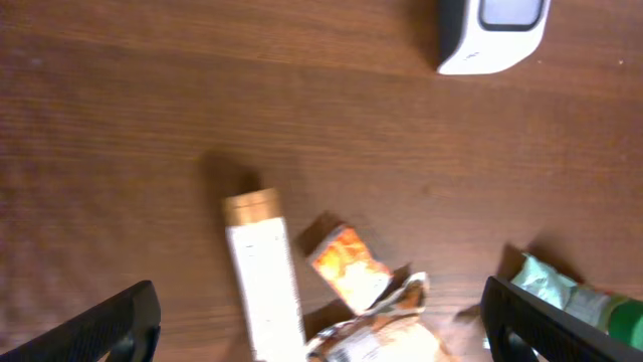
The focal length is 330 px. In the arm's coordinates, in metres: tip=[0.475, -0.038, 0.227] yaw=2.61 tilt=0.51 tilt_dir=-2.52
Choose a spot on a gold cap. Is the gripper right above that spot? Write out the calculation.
Gold cap: pixel (251, 207)
Spot straight below the gripper: (271, 222)
Gap right in the image ≈ -0.017 m
Gap up in the image ≈ 0.013 m
Image right, in the arm's axes = (cos(yaw), sin(yaw)) = (cos(2.61), sin(2.61)) = (-0.862, 0.507)
Image up, in the arm's axes = (-sin(yaw), cos(yaw)) = (-0.507, -0.862)
Move = gap right × image right + gap up × image up = -0.017 × (-0.862, 0.507) + 0.013 × (-0.507, -0.862) = (0.008, -0.020) m
New position = tip + move = (0.475, -0.038) + (0.008, -0.020) = (0.483, -0.058) m
Distance to move = √(0.008² + (-0.020)²) = 0.022 m
Lined up (within 0.02 m)? 0.022 ≥ 0.02, so no
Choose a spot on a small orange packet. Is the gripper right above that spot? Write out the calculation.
Small orange packet: pixel (356, 275)
Spot straight below the gripper: (271, 222)
Gap right in the image ≈ 0.083 m
Gap up in the image ≈ -0.054 m
Image right, in the arm's axes = (cos(yaw), sin(yaw)) = (cos(2.61), sin(2.61)) = (-0.862, 0.507)
Image up, in the arm's axes = (-sin(yaw), cos(yaw)) = (-0.507, -0.862)
Move = gap right × image right + gap up × image up = 0.083 × (-0.862, 0.507) + (-0.054) × (-0.507, -0.862) = (-0.044, 0.089) m
New position = tip + move = (0.475, -0.038) + (-0.044, 0.089) = (0.431, 0.051) m
Distance to move = √((-0.044)² + 0.089²) = 0.099 m
Lined up (within 0.02 m)? 0.099 ≥ 0.02, so no
